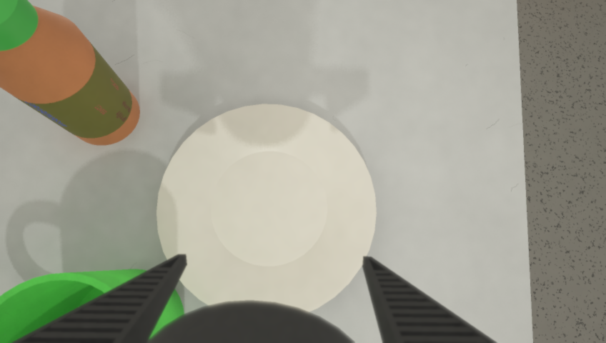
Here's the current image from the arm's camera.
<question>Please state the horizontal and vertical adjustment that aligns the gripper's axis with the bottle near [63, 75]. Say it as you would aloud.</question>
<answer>Left by one hundred ten millimetres; up by seventy-two millimetres</answer>
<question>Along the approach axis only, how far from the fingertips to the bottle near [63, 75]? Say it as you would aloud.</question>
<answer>Fifty-six millimetres</answer>
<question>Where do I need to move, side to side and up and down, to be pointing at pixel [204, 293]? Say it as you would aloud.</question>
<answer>Left by fifty millimetres; down by fifty-nine millimetres</answer>
